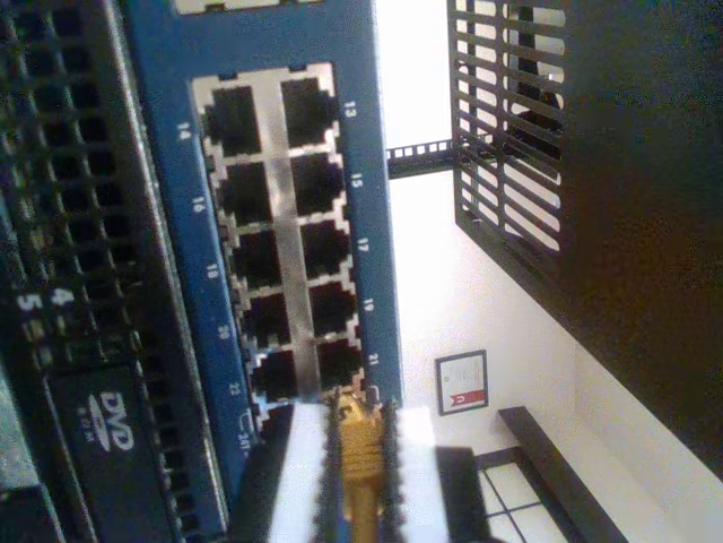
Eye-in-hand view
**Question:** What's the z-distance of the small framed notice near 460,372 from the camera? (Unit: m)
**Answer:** The camera is 3.983 metres from the small framed notice near 460,372.

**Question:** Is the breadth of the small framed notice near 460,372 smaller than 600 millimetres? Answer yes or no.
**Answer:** Yes.

